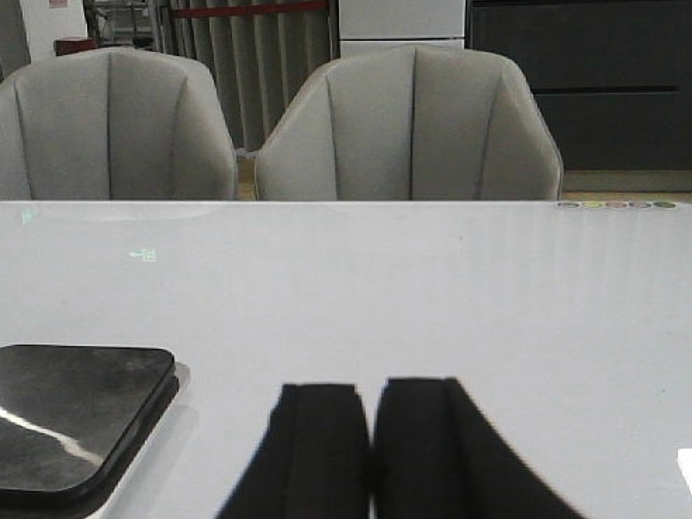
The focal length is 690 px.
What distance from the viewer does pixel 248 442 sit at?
1.446 feet

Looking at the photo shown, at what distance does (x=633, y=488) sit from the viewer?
0.39 metres

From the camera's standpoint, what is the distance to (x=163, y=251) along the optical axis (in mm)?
760

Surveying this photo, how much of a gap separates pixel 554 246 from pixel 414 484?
67.6 cm

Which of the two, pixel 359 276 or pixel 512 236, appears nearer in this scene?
pixel 359 276

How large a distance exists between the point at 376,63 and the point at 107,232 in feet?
1.92

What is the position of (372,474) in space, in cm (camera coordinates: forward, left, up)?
(9.8, -0.4, -3.0)

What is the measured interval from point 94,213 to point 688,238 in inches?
27.67

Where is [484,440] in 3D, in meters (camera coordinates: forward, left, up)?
(0.099, -0.020, -0.026)

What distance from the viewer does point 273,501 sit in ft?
0.28

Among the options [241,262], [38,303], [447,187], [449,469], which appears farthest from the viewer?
[447,187]

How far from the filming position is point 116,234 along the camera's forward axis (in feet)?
2.67

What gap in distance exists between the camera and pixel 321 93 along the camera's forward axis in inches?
46.22

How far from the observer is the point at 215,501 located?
0.39 metres

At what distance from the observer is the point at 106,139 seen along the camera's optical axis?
4.112 ft

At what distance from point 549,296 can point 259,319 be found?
26.0cm

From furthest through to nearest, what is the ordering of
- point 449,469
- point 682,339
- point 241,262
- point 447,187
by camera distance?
point 447,187
point 241,262
point 682,339
point 449,469

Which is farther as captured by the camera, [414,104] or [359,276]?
[414,104]

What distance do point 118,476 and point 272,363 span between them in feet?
0.57

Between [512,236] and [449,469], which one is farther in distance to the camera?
[512,236]

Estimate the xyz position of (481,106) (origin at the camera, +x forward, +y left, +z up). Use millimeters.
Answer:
(1128, -222, 251)

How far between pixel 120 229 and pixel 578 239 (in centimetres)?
52.7

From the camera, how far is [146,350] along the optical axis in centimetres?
47.5
